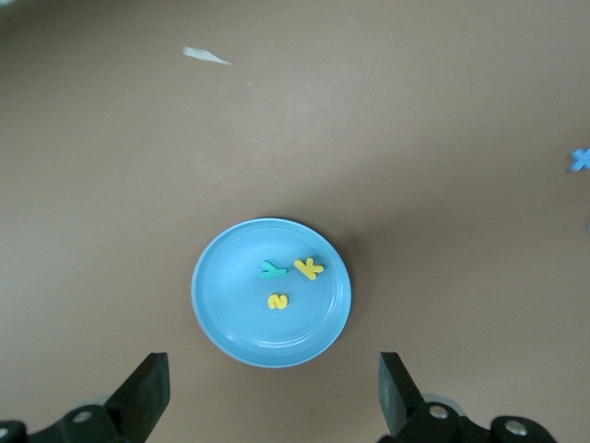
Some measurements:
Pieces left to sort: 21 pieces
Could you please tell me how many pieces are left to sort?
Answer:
21 pieces
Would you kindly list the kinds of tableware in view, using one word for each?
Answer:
Plate
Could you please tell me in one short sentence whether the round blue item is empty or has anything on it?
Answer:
It has a few small colourful pieces on it.
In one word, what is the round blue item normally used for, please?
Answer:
Eating
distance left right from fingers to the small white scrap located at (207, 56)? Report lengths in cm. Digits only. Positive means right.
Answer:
-9
